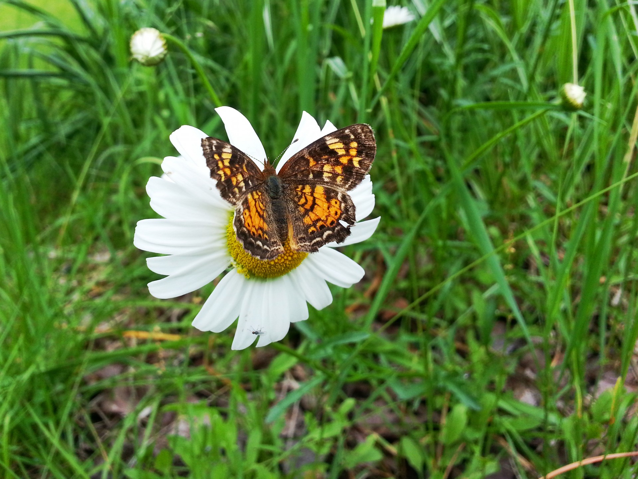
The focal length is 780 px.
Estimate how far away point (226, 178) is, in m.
0.15
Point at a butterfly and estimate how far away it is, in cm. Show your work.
Location: (293, 191)
Edge pixels: (233, 206), (369, 171)
Size in pixels = √((369 - 233)² + (206 - 171)²) = 140 px
True size ≈ 2.8 cm
Depth = focal length × true size / size in pixels = 780 × 2.8 / 140 = 15.6 cm
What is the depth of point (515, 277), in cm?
21.6
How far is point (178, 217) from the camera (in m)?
0.16
